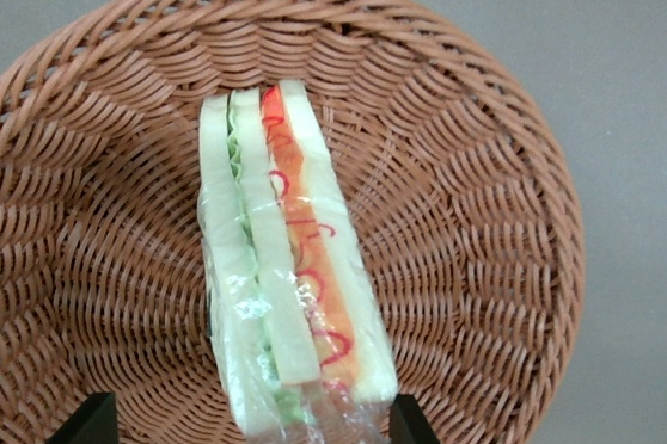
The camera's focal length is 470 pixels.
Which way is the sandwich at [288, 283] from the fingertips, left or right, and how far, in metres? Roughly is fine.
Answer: 0.01 m to the right
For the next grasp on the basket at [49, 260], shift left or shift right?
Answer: left
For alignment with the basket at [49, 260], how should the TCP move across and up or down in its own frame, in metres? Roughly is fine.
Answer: 0.11 m to the left, then 0.04 m up
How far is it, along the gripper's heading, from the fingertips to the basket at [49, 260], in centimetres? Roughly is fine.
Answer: about 7 cm
